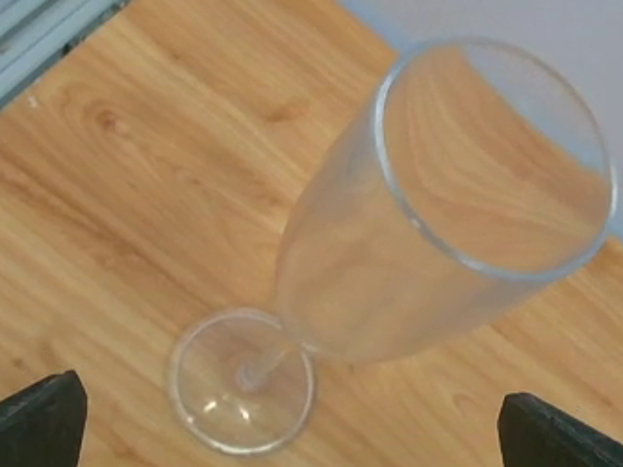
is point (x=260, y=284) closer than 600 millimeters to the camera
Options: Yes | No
Yes
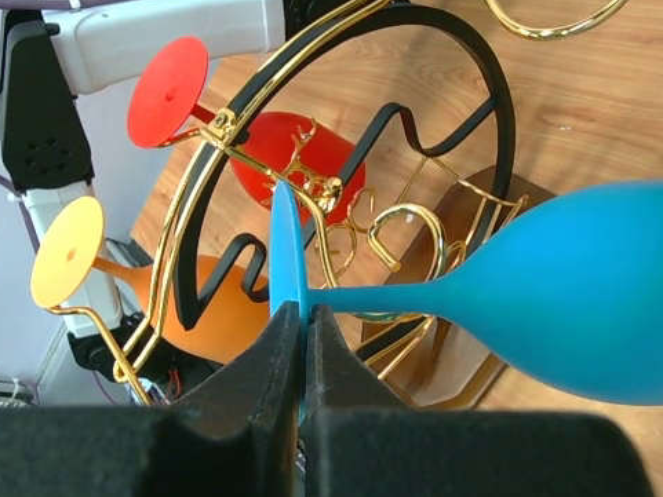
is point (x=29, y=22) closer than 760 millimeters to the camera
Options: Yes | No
Yes
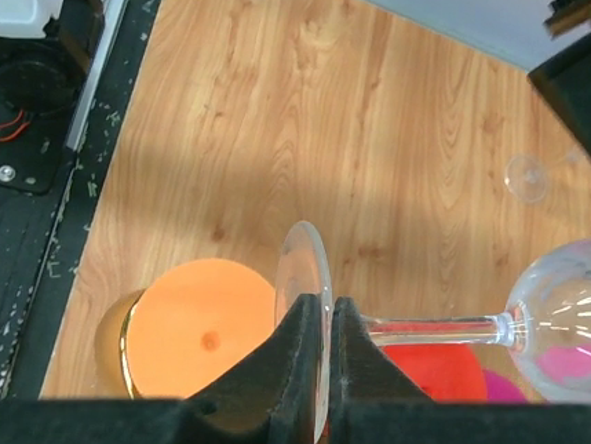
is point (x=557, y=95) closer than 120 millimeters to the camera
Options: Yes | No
No
